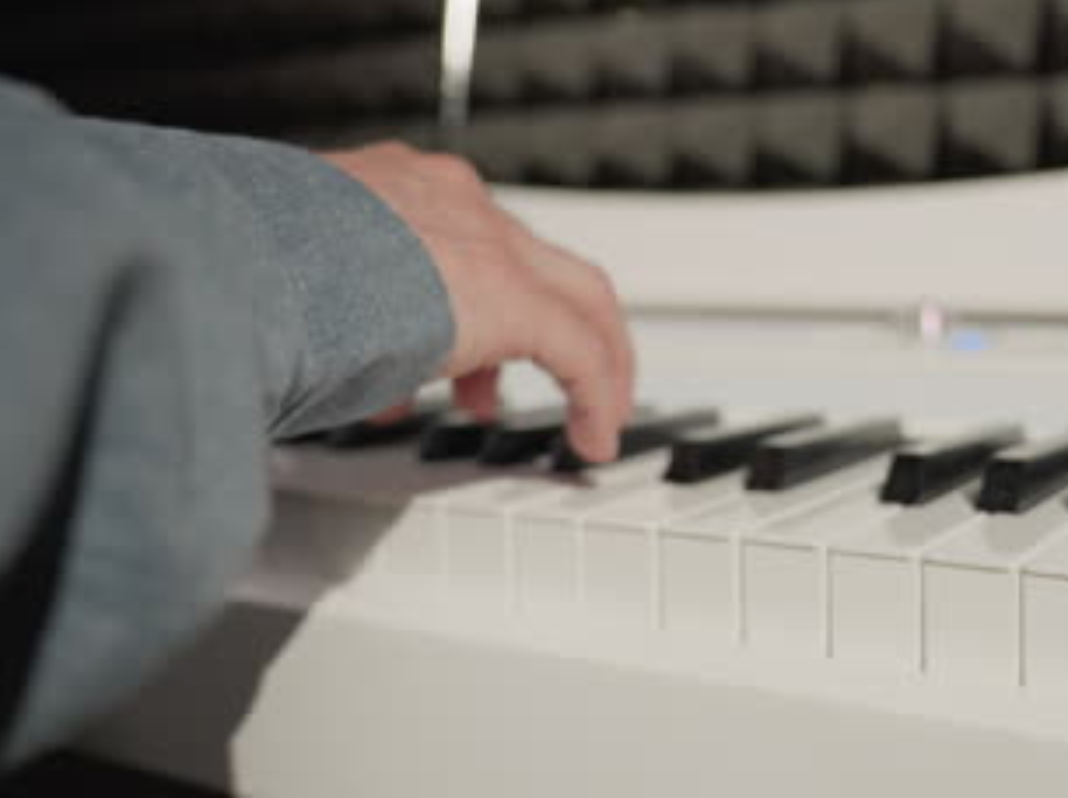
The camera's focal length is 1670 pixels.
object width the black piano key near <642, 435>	0.3in.
